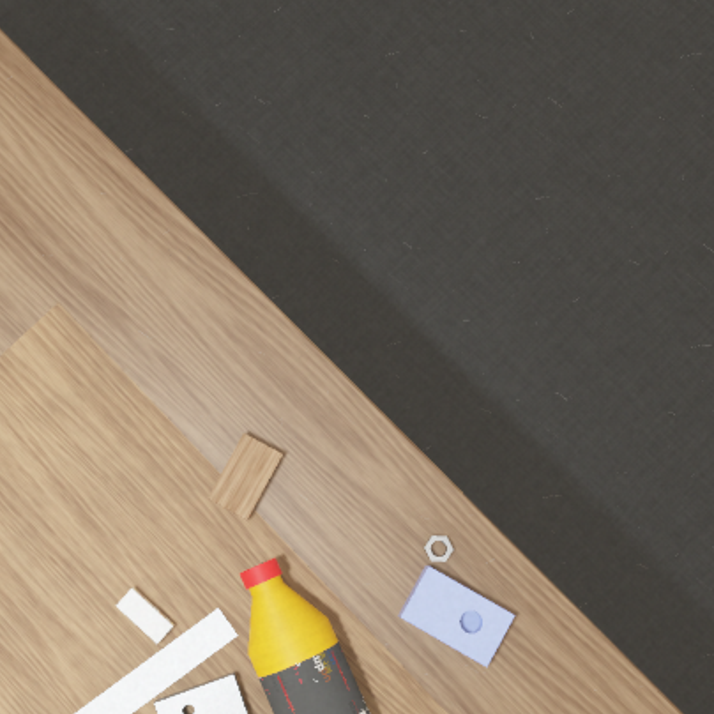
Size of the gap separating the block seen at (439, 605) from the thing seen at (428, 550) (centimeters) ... 0.5 centimeters
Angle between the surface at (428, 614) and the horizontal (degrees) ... 0 degrees
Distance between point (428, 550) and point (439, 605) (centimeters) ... 4.3 centimeters
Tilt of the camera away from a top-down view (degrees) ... 9 degrees
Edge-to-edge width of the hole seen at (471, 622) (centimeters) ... 1.7 centimeters
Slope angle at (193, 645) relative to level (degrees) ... 0 degrees
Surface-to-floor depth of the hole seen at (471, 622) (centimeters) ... 1.4 centimeters
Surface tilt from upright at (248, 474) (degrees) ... 90 degrees
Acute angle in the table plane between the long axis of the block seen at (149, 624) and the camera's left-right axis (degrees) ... 41 degrees
